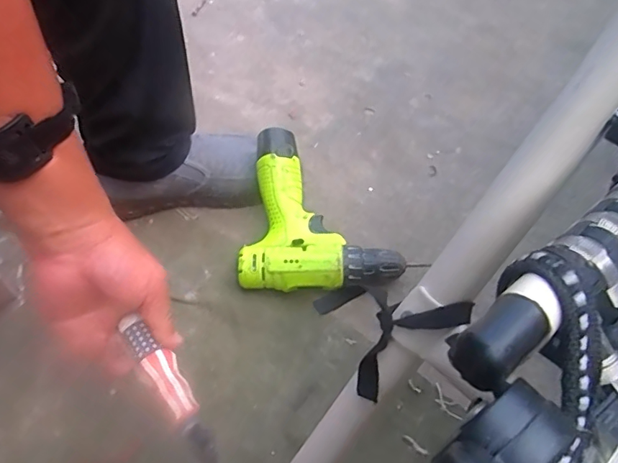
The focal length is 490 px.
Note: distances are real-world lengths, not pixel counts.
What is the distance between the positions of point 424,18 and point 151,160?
1.732 feet

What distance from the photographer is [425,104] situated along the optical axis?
0.71 metres

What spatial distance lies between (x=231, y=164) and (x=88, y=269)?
0.26 metres

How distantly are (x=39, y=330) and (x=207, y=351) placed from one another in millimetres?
198

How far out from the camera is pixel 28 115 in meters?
0.31

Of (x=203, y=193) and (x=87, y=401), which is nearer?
(x=87, y=401)

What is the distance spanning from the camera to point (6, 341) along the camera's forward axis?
0.55 metres

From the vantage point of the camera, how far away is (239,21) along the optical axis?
842mm

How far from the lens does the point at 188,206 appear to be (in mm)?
616

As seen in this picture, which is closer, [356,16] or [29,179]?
[29,179]

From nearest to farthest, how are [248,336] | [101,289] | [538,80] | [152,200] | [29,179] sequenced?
[29,179], [101,289], [248,336], [152,200], [538,80]

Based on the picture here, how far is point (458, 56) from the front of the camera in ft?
2.47

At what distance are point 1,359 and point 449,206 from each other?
0.54 meters

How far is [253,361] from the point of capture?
506mm

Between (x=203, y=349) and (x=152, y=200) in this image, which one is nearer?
(x=203, y=349)

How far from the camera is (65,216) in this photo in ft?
1.17

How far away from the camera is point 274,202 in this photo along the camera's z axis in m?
0.55

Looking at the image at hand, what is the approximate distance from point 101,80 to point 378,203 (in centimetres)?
33.7

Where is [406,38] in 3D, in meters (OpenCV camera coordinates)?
(0.157, -0.312, 0.786)

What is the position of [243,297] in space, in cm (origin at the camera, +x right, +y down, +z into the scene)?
(-7.3, 7.4, 54.8)

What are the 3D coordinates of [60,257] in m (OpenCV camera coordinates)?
(-0.185, 0.020, 0.364)

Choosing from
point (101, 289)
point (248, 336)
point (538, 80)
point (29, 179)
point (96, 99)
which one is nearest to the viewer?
point (29, 179)

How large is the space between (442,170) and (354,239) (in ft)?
0.53
